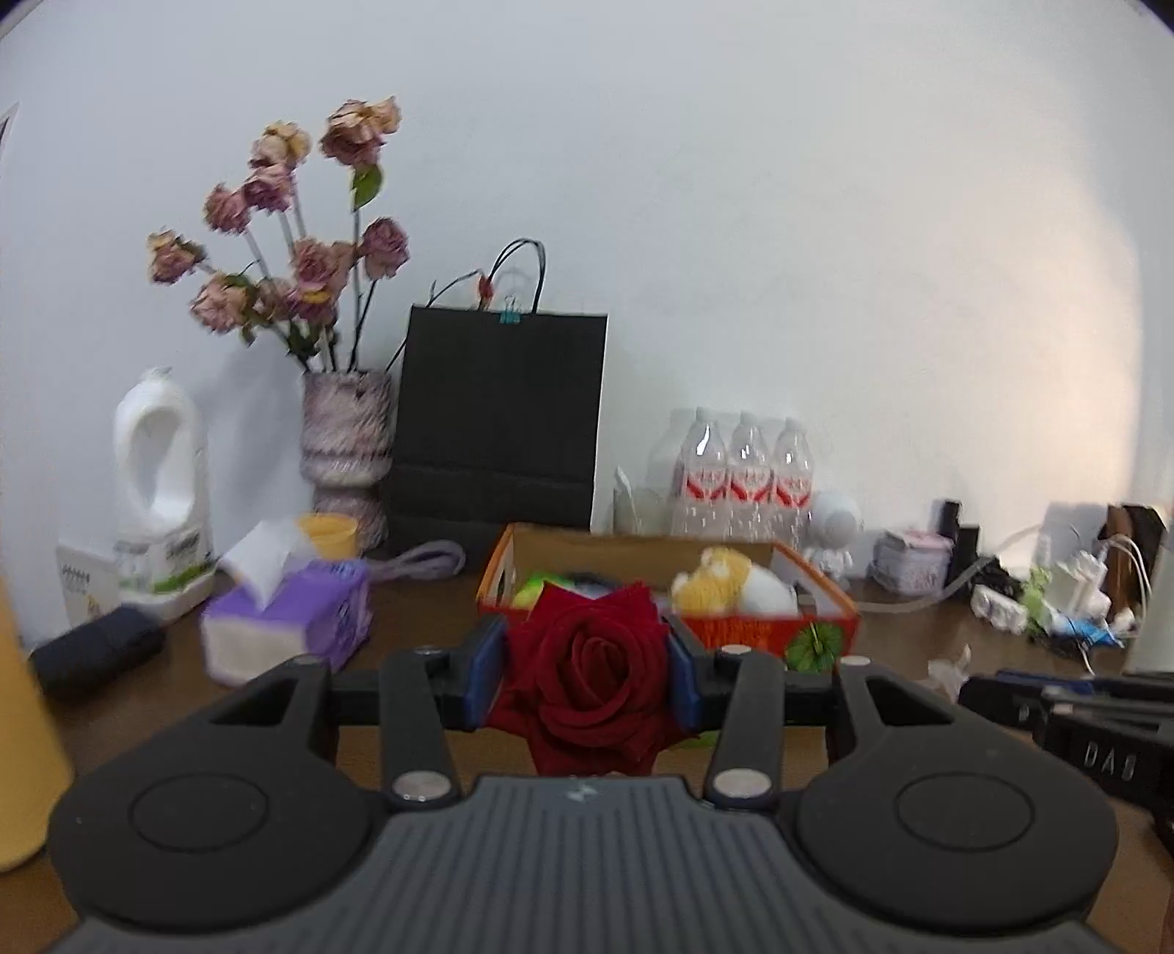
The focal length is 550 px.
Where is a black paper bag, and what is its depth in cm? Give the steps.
Location: (499, 392)
Opposite edges: (482, 564), (502, 312)
Apparent size = sqrt((502 - 482)**2 + (564 - 312)**2) = 253 px
Physical size ~ 31.4 cm
Distance = focal length * physical size / apparent size = 550 * 31.4 / 253 = 68.3 cm
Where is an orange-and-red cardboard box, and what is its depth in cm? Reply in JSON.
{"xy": [817, 637], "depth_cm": 43.6}
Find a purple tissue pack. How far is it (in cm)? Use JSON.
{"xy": [320, 614], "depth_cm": 37.2}
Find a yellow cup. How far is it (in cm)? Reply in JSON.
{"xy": [344, 538], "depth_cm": 52.7}
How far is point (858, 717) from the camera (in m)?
0.073
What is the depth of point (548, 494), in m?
0.666
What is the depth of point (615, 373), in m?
0.750
